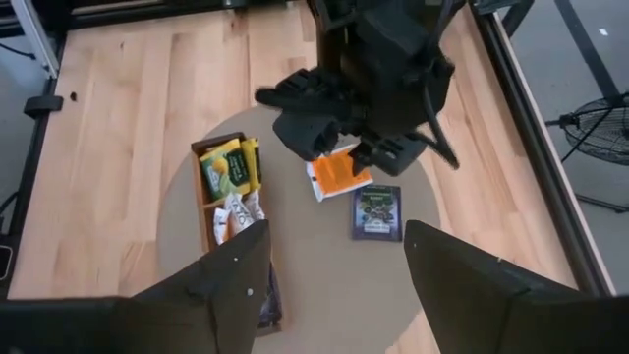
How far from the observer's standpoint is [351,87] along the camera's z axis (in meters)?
0.25

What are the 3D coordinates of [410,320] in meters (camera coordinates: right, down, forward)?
(0.117, 0.168, 0.376)

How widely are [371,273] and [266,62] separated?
0.37m

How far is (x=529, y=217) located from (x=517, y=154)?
9.1cm

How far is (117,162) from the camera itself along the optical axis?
18.82 inches

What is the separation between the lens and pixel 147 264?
1.377ft

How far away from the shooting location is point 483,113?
0.47 metres

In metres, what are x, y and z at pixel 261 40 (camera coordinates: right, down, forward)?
(-0.086, -0.238, 0.548)

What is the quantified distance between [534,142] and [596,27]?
1.69m

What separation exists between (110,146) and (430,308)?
536 mm

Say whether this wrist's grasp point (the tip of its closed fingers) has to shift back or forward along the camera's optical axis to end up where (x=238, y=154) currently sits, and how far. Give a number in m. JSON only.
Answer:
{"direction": "forward", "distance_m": 0.277}

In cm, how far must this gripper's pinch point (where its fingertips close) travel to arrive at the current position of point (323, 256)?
31.0

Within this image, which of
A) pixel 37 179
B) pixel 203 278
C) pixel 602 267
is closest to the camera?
pixel 203 278

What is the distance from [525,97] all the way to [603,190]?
1169 millimetres

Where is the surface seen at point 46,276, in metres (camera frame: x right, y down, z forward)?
(-0.355, 0.131, 0.421)

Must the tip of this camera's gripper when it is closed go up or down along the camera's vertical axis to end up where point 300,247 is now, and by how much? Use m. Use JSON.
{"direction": "down", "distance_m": 0.071}

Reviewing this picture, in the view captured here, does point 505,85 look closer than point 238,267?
No

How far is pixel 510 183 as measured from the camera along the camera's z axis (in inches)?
16.93

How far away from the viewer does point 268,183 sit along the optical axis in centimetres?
45.0

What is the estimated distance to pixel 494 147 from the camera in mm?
451

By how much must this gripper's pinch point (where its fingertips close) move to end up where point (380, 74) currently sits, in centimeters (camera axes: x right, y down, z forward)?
(3.6, -8.9, 10.5)

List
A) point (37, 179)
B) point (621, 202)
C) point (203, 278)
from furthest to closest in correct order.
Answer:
point (621, 202)
point (37, 179)
point (203, 278)

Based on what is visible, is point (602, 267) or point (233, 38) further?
point (233, 38)

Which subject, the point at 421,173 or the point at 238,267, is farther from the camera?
the point at 421,173

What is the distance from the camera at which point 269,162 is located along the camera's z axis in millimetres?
462

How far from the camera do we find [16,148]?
1.630 ft

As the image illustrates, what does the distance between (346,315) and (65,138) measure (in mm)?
504
